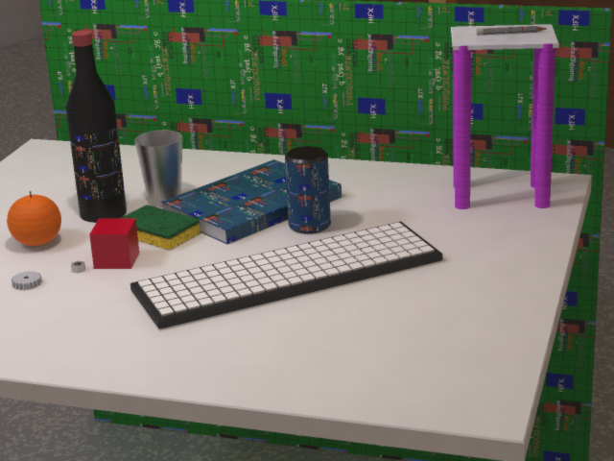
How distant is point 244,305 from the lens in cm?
179.6

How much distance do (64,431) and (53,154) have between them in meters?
0.729

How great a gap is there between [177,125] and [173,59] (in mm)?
131

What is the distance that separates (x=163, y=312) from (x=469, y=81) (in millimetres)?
598

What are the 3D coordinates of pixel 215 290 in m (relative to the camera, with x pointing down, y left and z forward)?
(0.083, 0.127, 1.817)

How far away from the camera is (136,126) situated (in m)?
2.526

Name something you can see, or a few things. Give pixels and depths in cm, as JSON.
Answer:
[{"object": "gear", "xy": [26, 280], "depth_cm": 188.7}, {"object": "cup", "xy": [160, 164], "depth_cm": 209.6}]

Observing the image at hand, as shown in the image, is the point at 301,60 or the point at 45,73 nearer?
the point at 301,60

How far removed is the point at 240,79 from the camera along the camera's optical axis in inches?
95.33

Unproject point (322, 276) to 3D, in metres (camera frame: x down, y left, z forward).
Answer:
(0.064, -0.022, 1.842)

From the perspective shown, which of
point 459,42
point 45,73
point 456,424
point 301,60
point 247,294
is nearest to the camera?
point 456,424

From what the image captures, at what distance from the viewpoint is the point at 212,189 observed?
83.91 inches

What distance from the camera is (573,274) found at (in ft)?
7.850

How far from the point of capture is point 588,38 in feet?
7.238

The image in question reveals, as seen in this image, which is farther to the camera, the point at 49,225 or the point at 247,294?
the point at 49,225

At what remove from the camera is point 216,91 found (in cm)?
244.6

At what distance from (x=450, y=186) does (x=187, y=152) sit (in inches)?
19.68

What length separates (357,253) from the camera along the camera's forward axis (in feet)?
6.250
